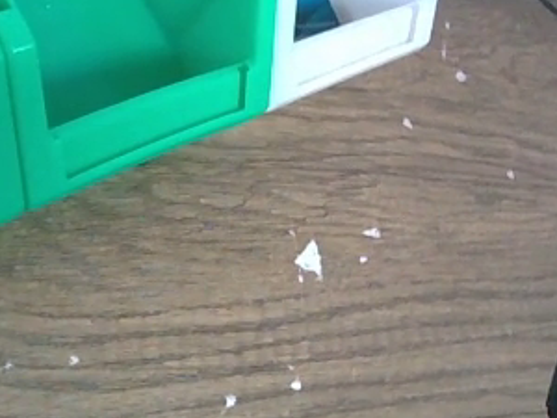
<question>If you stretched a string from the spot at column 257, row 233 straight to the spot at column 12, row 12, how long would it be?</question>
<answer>The distance separating the spot at column 257, row 233 and the spot at column 12, row 12 is roughly 15.9cm.</answer>
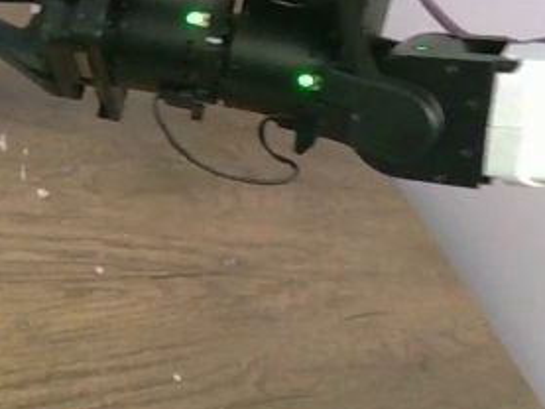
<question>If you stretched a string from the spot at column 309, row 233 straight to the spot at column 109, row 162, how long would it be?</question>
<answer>The distance separating the spot at column 309, row 233 and the spot at column 109, row 162 is roughly 20.4cm.</answer>
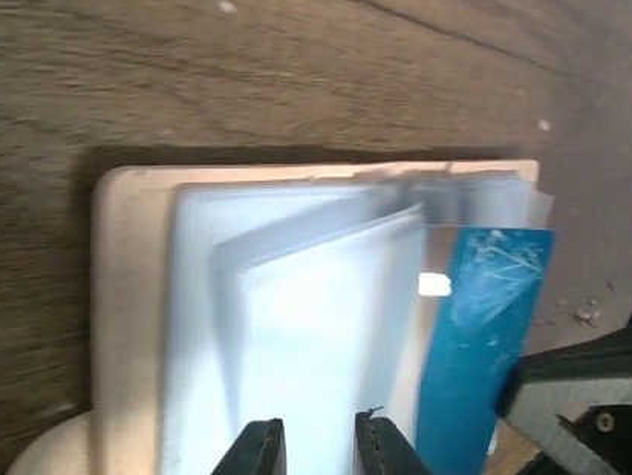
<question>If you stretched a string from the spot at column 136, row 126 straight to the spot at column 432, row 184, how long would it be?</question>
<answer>The distance separating the spot at column 136, row 126 and the spot at column 432, row 184 is roughly 9.0cm.</answer>
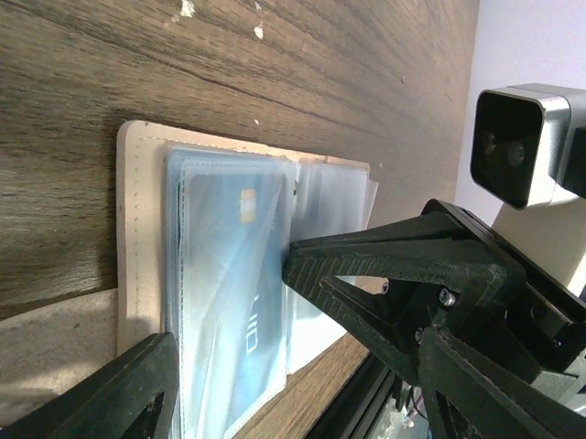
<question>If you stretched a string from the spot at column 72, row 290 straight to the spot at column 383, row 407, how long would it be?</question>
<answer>The distance separating the spot at column 72, row 290 and the spot at column 383, row 407 is roughly 36.6cm.</answer>
